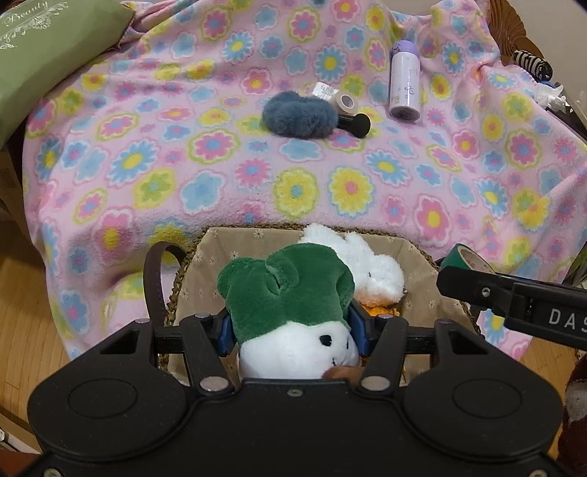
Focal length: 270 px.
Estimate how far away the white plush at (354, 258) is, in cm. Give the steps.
True size: about 10.5 cm
Edge pixels: (320, 224), (398, 302)
Size in the image = sqrt((398 - 320)^2 + (302 - 224)^2) = 110 px
Distance = focal length * true size / size in the image = 270 * 10.5 / 110 = 25.8 cm
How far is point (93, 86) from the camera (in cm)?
32.2
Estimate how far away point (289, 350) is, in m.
0.090
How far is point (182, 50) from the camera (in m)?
0.422
